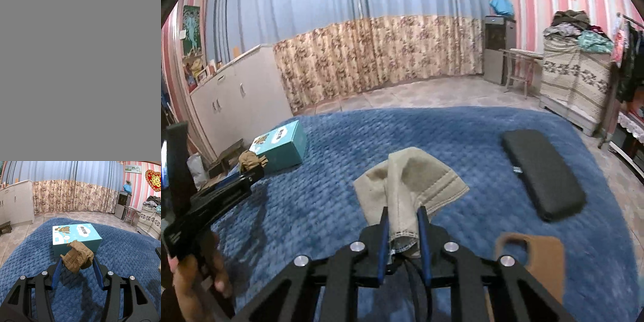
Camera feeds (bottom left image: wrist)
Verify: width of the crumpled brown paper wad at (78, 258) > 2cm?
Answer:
yes
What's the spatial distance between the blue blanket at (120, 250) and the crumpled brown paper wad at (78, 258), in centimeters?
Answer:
about 16.2cm
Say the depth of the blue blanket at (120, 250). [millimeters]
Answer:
about 204mm
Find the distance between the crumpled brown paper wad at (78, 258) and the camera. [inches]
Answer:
about 4.2in
